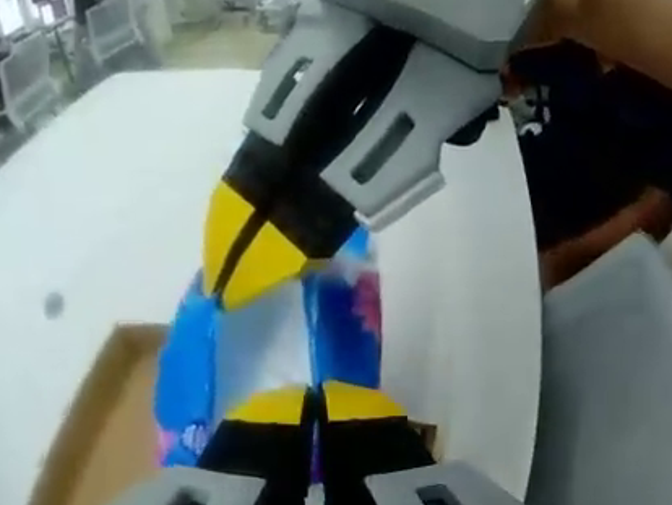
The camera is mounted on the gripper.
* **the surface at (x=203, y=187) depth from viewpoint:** 48 centimeters.
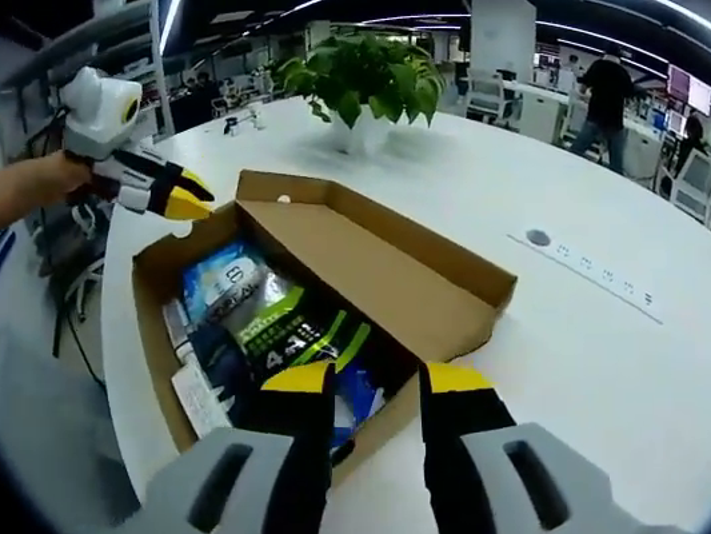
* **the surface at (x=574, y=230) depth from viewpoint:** 37 centimeters.
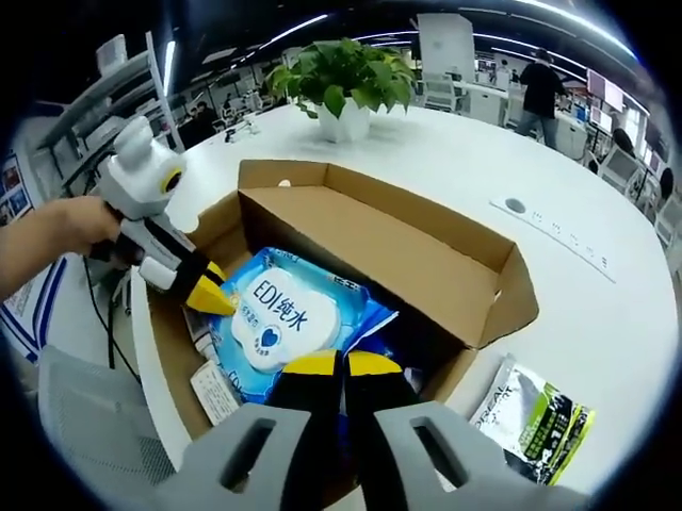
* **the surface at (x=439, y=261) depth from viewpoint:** 19 centimeters.
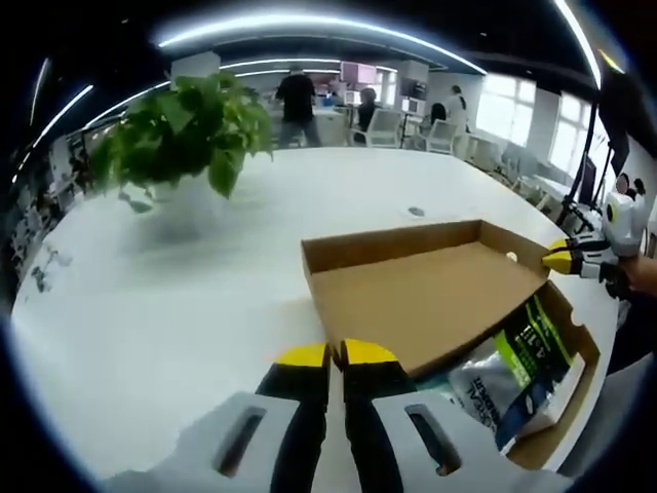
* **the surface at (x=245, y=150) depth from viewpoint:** 36 centimeters.
